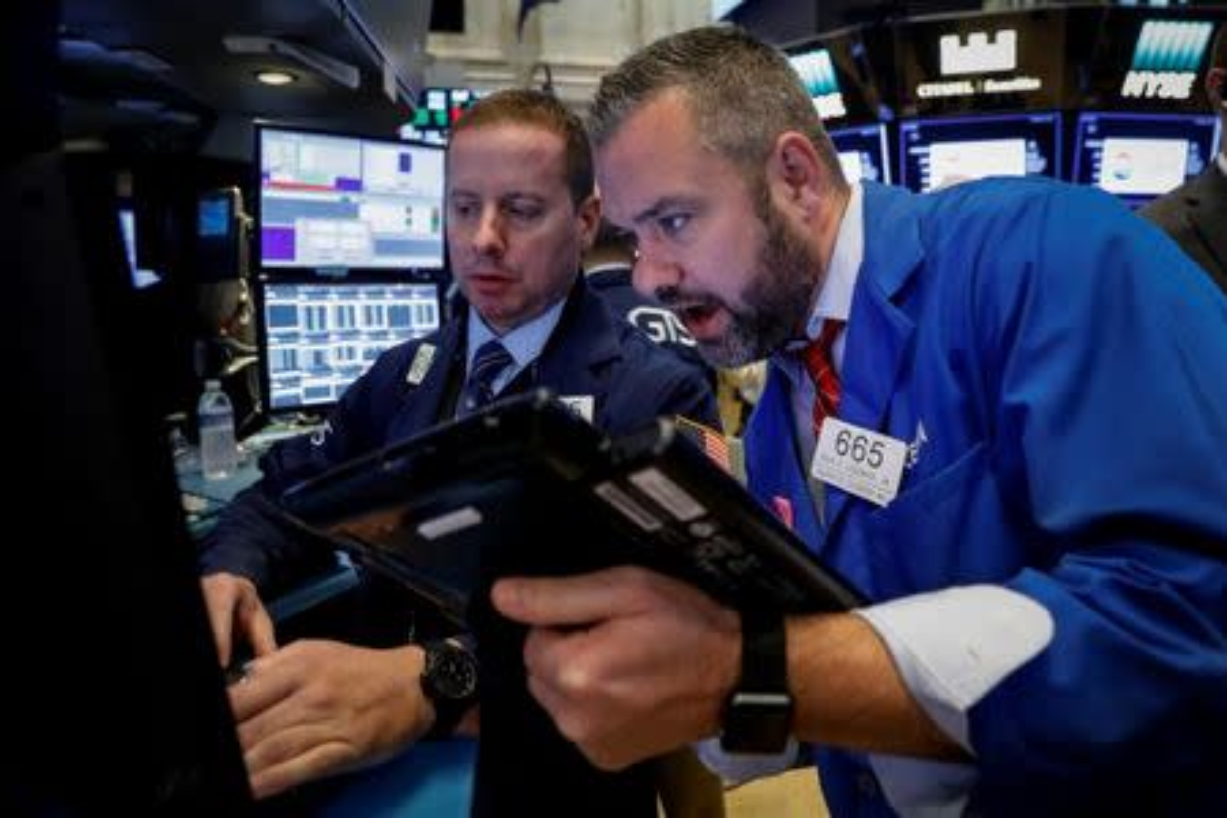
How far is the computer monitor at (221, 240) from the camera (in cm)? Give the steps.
Edges: (220, 188), (223, 280)
True span ≈ 25.8 cm
Span in pixels = sqrt((223 - 220)^2 + (280 - 188)^2) = 92 px
Focal length ≈ 990 px
Distance from the camera = focal length * true span / span in pixels = 990 * 25.8 / 92 = 277.6 cm
